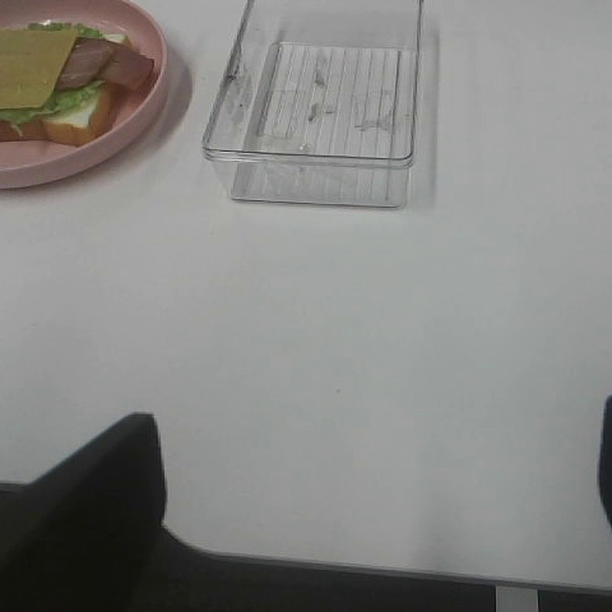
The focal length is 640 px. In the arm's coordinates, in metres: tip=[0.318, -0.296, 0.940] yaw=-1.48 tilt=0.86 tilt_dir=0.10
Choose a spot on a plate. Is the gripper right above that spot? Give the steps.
Plate: at (33, 162)
Going straight down, the gripper lands at: (367, 554)
Error right in the picture ≈ -0.229 m
Error up in the picture ≈ 0.254 m
Picture right, in the arm's axes = (cos(yaw), sin(yaw)) = (cos(-1.48), sin(-1.48)) = (0.091, -0.996)
Picture up, in the arm's axes = (-sin(yaw), cos(yaw)) = (0.996, 0.091)
Move = error right · picture right + error up · picture up = -0.229 · (0.091, -0.996) + 0.254 · (0.996, 0.091) = (0.232, 0.251) m
Target = tip + move = (0.318, -0.296) + (0.232, 0.251) = (0.550, -0.045) m
Length of the move = √(0.232² + 0.251²) = 0.342 m
Lined up (within 0.02 m)? 0.342 ≥ 0.02, so no
